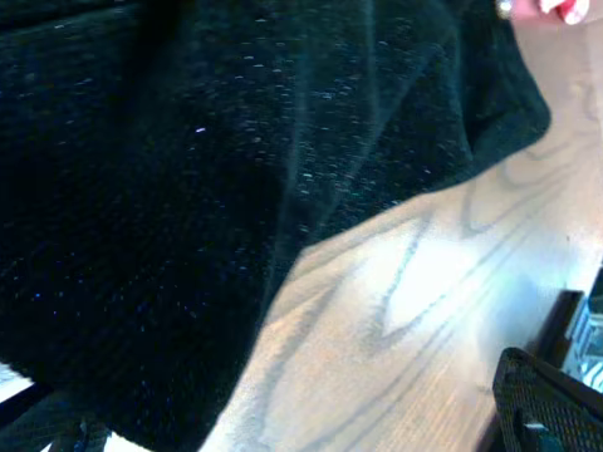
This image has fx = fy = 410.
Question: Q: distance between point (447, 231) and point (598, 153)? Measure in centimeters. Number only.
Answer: 55.1

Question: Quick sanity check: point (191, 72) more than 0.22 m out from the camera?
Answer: no

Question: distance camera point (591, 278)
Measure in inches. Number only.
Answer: 23.6

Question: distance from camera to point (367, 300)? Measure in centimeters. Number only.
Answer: 23.6

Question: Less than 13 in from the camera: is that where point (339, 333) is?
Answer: yes

